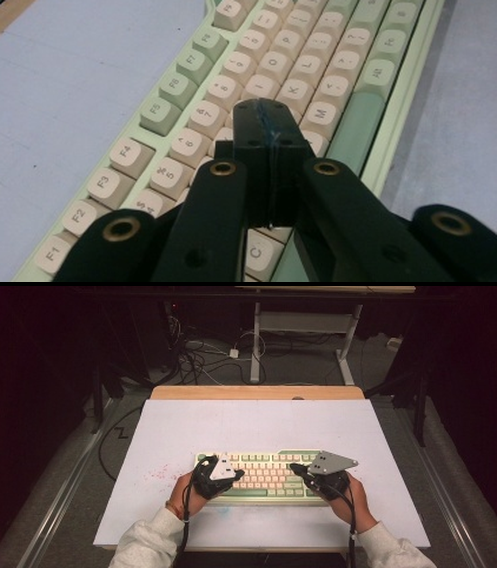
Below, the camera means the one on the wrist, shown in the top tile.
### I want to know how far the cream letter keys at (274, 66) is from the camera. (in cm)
17.1 cm.

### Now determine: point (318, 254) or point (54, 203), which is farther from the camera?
Point (54, 203).

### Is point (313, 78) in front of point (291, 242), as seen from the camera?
Nope.

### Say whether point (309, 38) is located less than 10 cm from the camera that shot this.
Nope.

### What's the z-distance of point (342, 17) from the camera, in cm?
18.1 cm.

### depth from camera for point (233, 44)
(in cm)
18.8 cm.

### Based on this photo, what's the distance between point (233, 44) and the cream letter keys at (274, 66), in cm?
3.5 cm.

